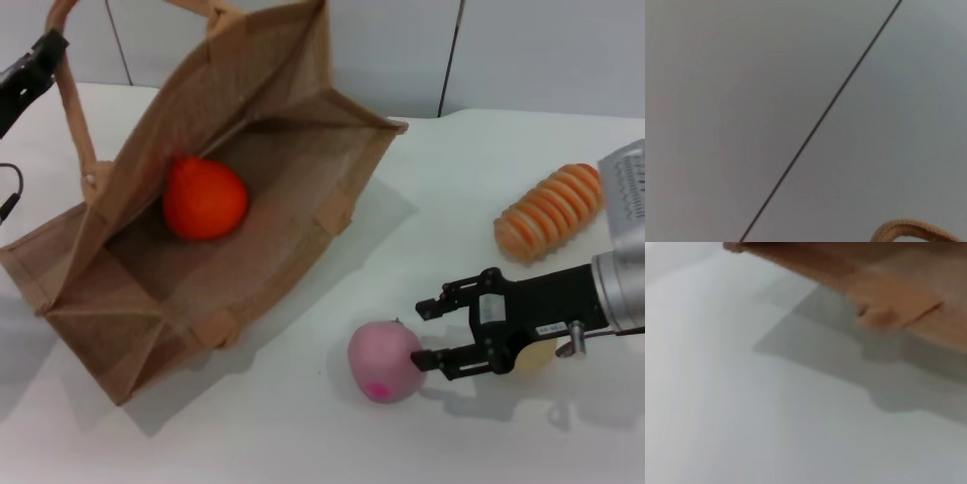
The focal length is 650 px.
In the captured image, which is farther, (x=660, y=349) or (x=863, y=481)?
(x=660, y=349)

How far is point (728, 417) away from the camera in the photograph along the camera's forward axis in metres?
0.350

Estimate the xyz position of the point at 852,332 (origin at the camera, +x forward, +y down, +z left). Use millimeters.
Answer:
(384, -18, -27)

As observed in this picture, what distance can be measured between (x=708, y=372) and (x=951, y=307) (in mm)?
148

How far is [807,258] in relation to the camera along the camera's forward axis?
13.36 inches

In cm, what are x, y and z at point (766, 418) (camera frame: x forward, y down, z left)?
(34.3, 2.8, 2.0)

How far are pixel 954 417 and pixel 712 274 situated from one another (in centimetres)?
22.5

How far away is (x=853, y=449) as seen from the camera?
12.37 inches

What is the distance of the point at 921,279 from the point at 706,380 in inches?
5.26

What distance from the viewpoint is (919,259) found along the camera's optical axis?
358 mm

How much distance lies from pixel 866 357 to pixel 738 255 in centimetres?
16.5

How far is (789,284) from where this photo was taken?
44.0cm

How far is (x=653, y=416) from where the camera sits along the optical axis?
0.363 m

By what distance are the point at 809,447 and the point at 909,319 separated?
79mm

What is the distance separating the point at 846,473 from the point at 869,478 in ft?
0.038

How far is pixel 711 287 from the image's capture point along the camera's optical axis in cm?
45.7

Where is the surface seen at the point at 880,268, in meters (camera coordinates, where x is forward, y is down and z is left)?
(0.342, -0.050, -0.039)

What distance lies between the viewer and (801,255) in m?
0.343

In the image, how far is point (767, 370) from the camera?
0.373m
